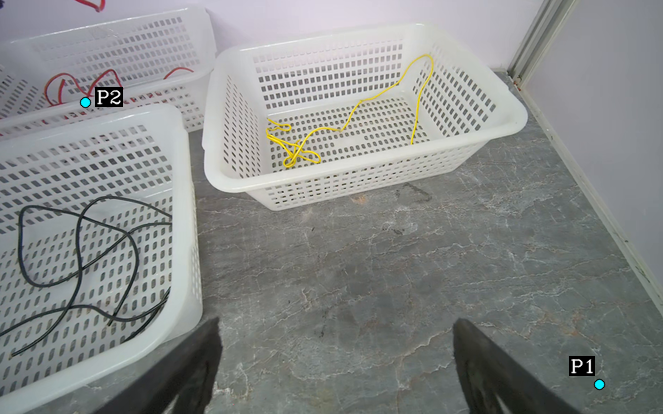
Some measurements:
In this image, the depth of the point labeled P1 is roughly 214 mm.
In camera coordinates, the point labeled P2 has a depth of 293 mm.
